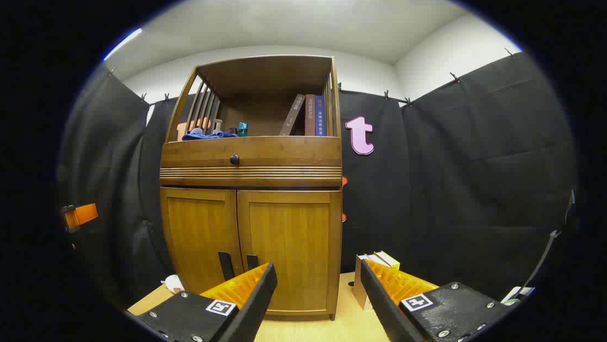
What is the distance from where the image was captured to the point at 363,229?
3.318ft

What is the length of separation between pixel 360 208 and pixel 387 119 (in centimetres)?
79.5

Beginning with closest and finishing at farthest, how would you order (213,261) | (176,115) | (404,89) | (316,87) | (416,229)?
(213,261)
(176,115)
(316,87)
(416,229)
(404,89)

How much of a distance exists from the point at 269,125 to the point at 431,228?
1.226m

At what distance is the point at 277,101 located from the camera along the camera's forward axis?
910 millimetres

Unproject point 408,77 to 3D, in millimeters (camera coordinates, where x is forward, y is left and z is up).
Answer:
(1670, -1338, 1443)

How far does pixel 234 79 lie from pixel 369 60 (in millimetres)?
2274

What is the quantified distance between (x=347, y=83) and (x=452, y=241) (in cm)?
204.1

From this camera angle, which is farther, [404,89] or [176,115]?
[404,89]

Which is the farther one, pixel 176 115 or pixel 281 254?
pixel 176 115

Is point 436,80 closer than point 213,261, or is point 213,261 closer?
point 213,261

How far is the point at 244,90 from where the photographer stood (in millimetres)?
811

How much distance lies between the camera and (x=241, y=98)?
35.18 inches

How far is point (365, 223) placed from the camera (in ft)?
3.344

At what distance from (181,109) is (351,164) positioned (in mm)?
1002

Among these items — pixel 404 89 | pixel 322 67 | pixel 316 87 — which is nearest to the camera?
pixel 322 67

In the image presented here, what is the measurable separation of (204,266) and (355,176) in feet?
3.200

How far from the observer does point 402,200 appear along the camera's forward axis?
1054 millimetres

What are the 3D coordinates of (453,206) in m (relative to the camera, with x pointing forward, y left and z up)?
(0.721, -0.880, -0.221)

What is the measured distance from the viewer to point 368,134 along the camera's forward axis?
1.135 m

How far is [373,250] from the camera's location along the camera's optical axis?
0.985 metres

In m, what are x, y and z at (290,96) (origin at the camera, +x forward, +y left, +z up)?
(0.904, 0.076, 0.481)

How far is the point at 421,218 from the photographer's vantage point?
0.948 meters
